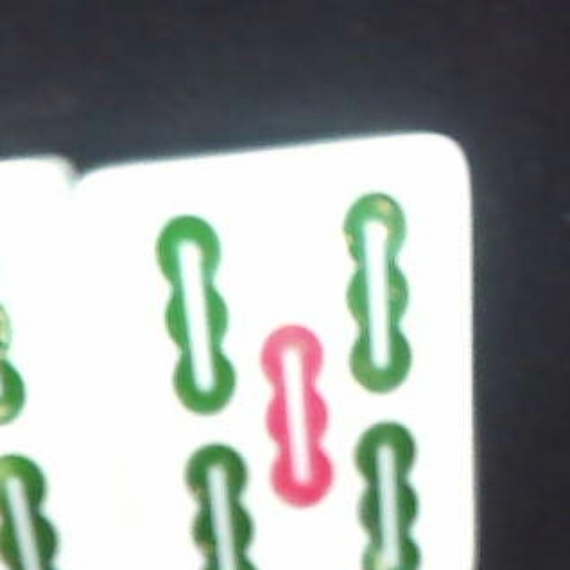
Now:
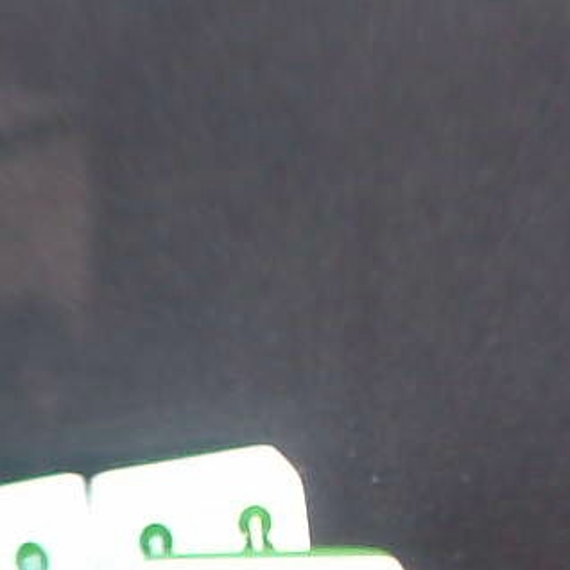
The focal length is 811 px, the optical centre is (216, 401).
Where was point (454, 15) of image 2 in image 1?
out of view
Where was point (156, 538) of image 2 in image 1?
[198, 254]
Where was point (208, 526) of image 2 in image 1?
[296, 239]
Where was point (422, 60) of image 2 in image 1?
out of view
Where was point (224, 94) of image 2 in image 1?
out of view
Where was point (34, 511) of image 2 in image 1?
out of view
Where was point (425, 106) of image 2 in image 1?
out of view
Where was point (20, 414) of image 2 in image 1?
out of view
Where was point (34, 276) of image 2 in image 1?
out of view
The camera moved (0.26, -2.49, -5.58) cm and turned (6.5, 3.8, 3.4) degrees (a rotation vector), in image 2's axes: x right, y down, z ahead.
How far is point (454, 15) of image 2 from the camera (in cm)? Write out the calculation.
In image 1: out of view, so can't triangulate
Estimated depth: about 14.0 cm
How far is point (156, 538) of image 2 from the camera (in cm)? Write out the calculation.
In image 1: (198, 254)
Lens distortion: small
Corrected for the turn = (198, 254) rotated by (-6.5, -3.8, -3.4) degrees = (139, 350)
Disparity in y = 350 - 538 = -188 px
Pixels from centre = 350 - 401 = -51 px
Depth = (focal length * move down - pixels from centre * move ahead) / disparity = (811 * (-2.49) - (-51) * (-5.58)) / (-188) = (-2019.39 - 284.58) / (-188) = -2303.97 / (-188) = 12.3 cm
